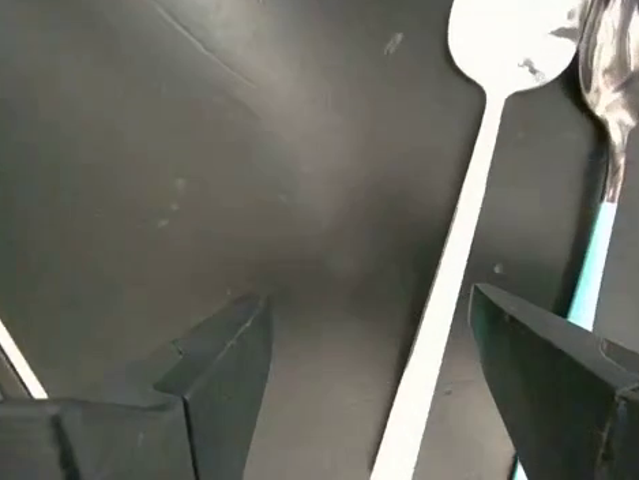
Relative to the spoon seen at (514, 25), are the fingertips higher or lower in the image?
lower
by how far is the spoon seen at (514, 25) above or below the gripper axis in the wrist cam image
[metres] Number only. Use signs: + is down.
-0.067
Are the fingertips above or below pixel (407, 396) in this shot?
above
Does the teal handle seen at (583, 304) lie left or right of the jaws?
right
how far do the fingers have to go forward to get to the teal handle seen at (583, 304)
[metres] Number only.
0.020
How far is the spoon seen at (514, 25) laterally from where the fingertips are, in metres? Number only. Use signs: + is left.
-0.041
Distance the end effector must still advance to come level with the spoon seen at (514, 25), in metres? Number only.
0.048
